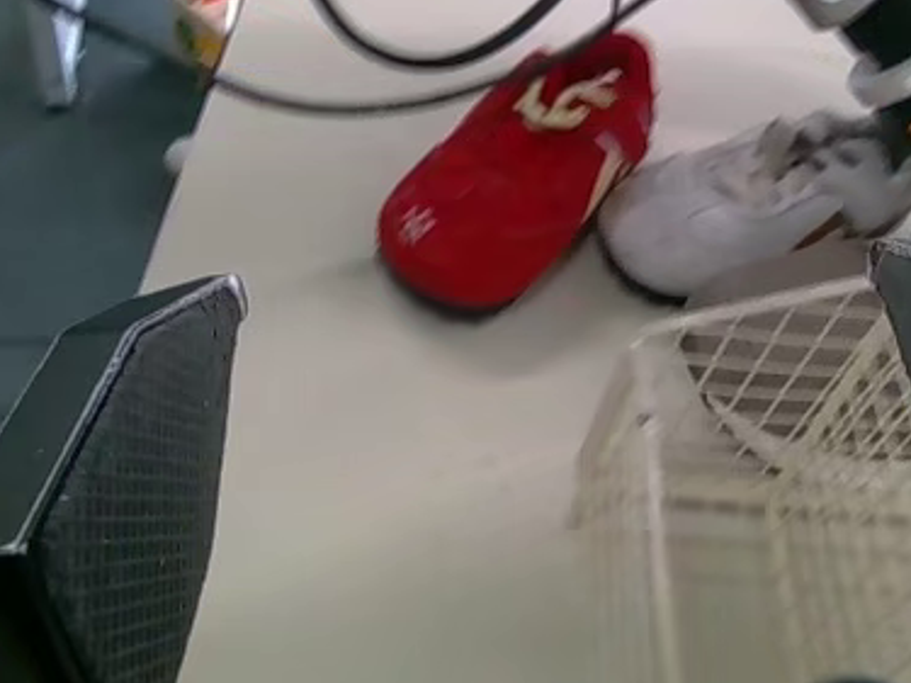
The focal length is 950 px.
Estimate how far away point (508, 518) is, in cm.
34.2
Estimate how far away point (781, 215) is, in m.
0.378
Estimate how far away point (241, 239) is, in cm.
40.4
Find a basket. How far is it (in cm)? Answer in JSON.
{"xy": [776, 548], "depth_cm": 34.9}
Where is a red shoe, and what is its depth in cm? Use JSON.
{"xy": [506, 195], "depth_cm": 37.3}
